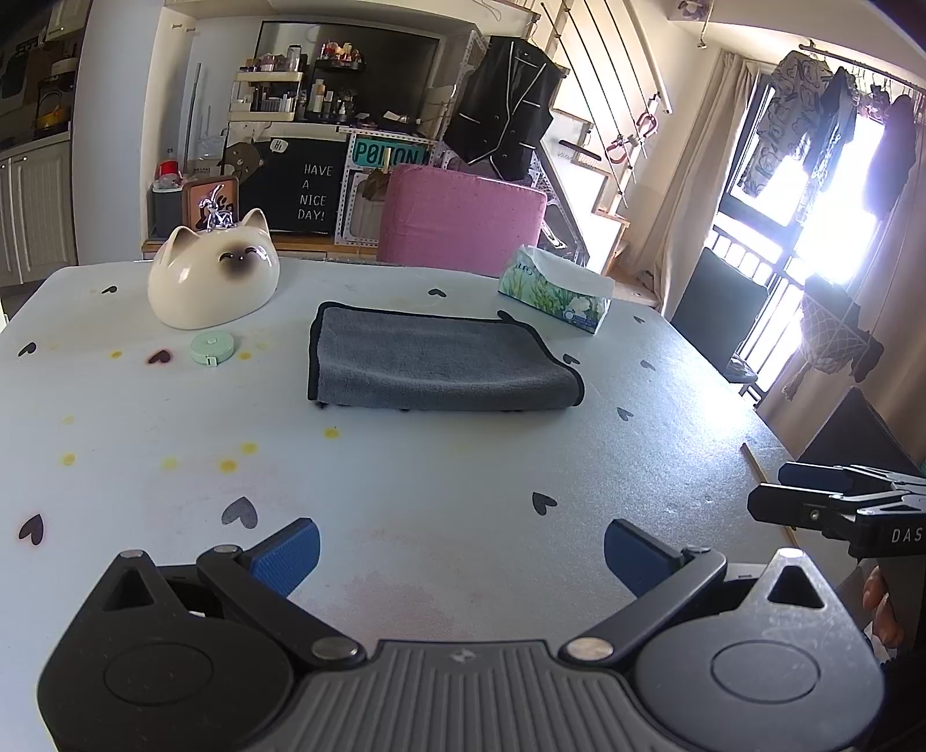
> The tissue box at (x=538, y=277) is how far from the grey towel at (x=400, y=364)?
Roughly 29.8 cm in a straight line.
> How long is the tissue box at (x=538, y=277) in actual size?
It measures roughly 17.0 cm.
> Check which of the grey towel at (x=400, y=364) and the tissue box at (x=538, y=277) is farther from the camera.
The tissue box is the more distant one.
